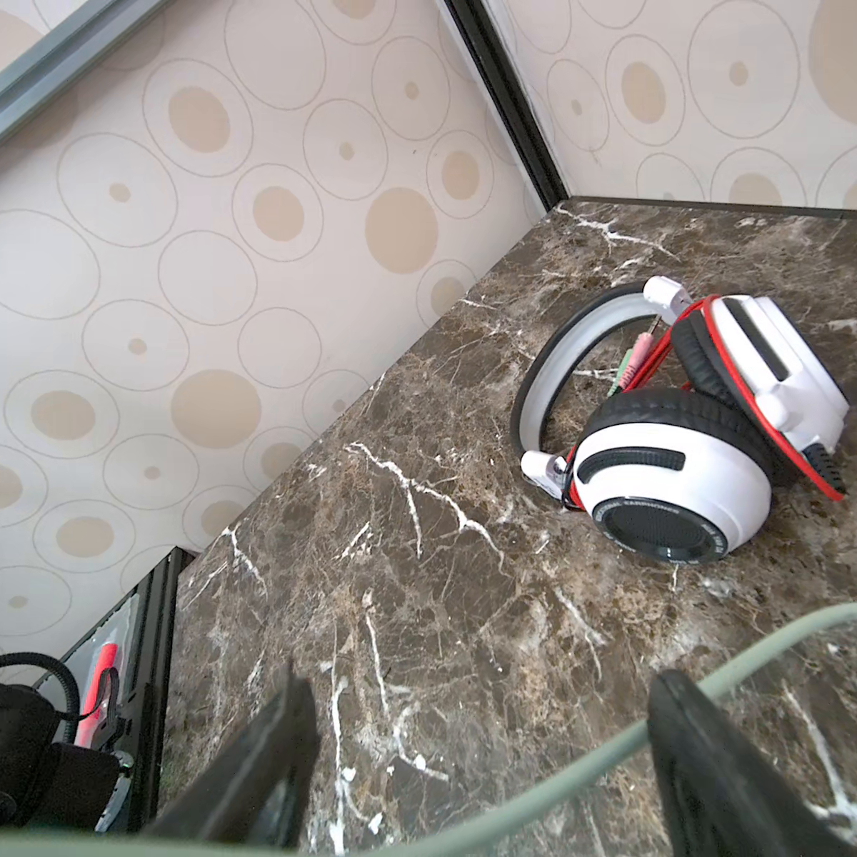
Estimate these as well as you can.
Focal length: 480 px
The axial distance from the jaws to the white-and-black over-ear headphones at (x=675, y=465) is 124 millimetres.
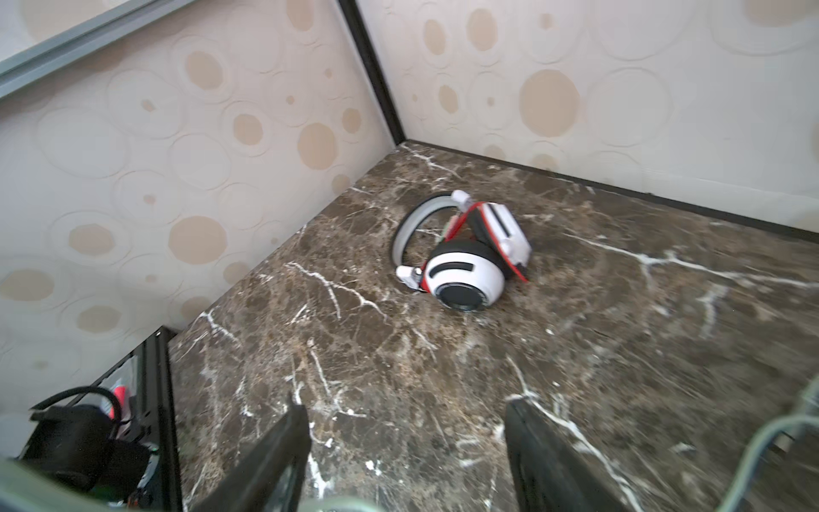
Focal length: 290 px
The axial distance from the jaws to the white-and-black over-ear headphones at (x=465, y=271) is 224 millimetres.
